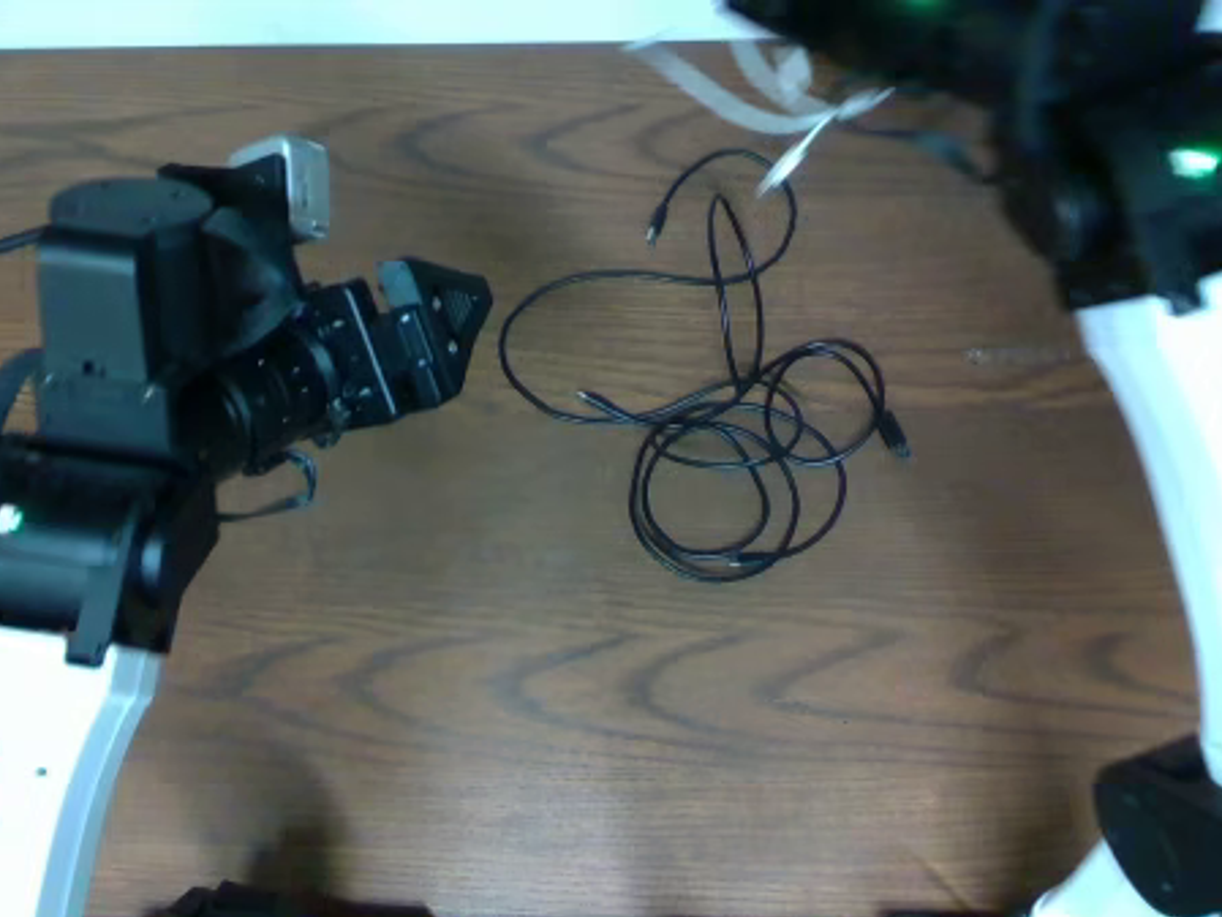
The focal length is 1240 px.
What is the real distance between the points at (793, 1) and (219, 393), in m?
0.268
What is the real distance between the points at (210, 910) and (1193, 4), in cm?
63.3
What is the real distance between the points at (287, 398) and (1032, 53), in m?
0.315
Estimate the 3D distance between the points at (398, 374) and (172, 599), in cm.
15.6
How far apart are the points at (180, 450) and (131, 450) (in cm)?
1.8
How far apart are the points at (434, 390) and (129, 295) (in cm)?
15.8
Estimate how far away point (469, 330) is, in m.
0.593
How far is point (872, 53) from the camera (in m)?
0.473
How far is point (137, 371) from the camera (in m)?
0.445
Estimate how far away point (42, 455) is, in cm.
43.2
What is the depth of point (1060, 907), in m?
0.646
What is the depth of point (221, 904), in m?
0.710
